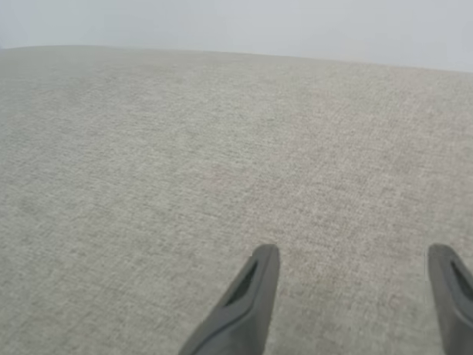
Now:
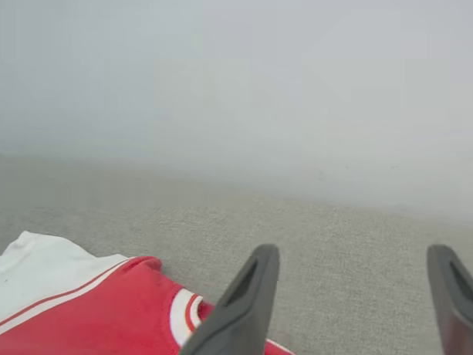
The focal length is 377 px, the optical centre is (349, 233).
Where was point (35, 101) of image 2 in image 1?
[154, 1]
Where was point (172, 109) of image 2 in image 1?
out of view
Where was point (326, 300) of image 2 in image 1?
out of view
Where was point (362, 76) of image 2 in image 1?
out of view
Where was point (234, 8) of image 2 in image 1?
out of view
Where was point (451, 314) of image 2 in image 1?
on the gripper
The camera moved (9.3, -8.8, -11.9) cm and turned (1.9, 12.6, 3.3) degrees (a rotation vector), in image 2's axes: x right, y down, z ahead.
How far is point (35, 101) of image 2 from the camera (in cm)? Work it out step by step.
In image 1: (154, 1)
Lens distortion: too large to triangulate
Depth by eye: about 59.2 cm
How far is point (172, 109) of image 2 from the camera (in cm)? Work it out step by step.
In image 1: out of view, so can't triangulate
Depth by eye: about 55.5 cm
